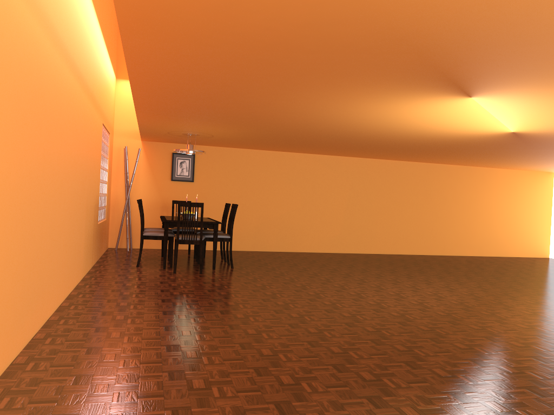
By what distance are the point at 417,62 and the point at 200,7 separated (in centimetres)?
134

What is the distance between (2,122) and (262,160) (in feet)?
20.2

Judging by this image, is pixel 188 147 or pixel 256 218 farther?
pixel 256 218

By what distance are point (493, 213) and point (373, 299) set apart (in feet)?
19.5

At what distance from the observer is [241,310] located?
370 cm

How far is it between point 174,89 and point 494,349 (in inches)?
118

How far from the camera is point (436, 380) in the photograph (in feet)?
7.86

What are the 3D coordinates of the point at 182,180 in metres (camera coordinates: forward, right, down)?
(7.76, -1.54, -0.43)

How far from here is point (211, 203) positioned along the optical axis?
791 cm

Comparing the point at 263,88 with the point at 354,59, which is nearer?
the point at 354,59

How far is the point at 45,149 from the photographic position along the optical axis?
285 cm

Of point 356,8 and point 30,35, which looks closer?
point 356,8

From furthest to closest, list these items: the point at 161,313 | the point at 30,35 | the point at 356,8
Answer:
the point at 161,313, the point at 30,35, the point at 356,8

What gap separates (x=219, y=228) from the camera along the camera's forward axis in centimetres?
796

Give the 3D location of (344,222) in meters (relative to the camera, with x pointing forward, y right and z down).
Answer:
(8.51, 1.20, 0.27)

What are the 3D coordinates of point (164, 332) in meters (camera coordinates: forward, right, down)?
(2.99, -0.70, 0.78)

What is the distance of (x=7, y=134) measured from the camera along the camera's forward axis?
2.12 metres

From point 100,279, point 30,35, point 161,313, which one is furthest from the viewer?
point 100,279

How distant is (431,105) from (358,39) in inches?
68.1

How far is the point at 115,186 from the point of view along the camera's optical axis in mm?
7527

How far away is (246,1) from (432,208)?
756 cm

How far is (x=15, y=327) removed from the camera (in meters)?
2.39

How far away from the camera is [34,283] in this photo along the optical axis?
2.75 m
